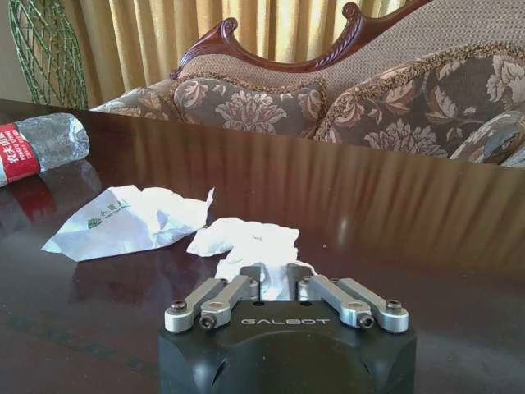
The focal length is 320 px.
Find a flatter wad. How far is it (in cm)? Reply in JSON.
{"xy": [132, 220], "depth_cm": 25.1}
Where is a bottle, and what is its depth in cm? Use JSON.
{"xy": [40, 146], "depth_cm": 35.3}
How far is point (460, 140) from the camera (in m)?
1.183
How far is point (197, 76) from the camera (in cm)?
148.0
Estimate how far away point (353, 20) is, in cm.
140.8
